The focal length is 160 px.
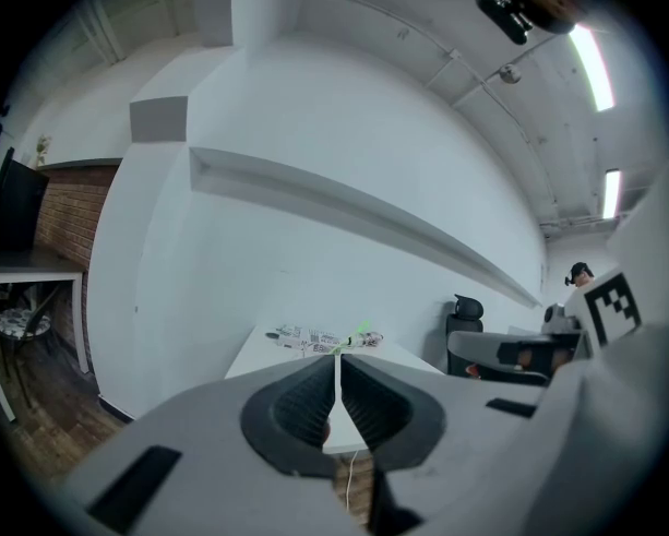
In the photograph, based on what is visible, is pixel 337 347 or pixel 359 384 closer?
pixel 359 384

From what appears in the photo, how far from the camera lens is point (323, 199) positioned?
0.841 metres

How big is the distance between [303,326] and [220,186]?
2.732 feet

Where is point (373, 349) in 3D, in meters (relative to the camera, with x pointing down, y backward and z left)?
(0.414, -0.768, -0.199)

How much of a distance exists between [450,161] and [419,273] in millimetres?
894

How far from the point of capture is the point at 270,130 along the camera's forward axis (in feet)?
1.997

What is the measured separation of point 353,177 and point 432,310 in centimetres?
100.2

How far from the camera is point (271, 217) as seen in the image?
76.2cm

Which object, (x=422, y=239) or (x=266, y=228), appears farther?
(x=422, y=239)

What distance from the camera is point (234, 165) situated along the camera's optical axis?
66.2cm

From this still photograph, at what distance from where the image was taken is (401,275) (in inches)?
38.11

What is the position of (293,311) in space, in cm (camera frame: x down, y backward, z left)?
(21.4, -77.5, 20.2)

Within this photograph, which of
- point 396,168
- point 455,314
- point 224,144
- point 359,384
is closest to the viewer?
point 359,384

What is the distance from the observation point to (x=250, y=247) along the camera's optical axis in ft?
2.395

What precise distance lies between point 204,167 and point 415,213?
45.61 inches

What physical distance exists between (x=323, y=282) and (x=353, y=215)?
401 millimetres

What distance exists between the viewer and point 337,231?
0.858 meters

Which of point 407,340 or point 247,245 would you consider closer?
point 247,245

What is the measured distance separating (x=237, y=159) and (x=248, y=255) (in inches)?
18.01

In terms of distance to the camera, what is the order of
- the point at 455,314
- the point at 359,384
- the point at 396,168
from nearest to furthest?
the point at 359,384
the point at 396,168
the point at 455,314

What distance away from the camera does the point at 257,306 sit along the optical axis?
727 millimetres

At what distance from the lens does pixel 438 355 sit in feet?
3.495

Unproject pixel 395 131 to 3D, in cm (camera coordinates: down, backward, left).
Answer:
(-84.5, -81.5, -37.6)
